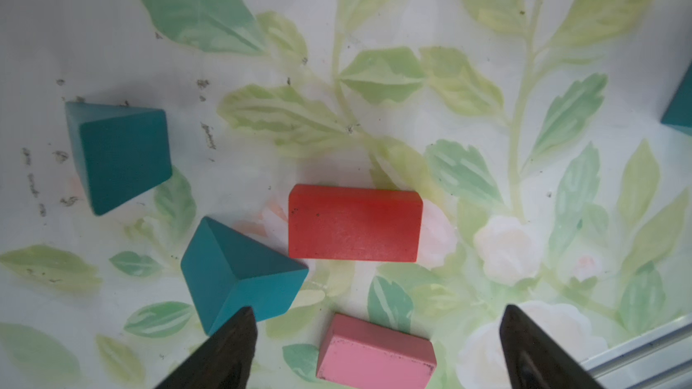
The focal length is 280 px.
the red brick at (354, 222) real-world length: 0.06 metres
farther of the teal triangle and the pink brick at (375, 358): the pink brick
the red brick at (354, 222) range from camera: 0.13 metres
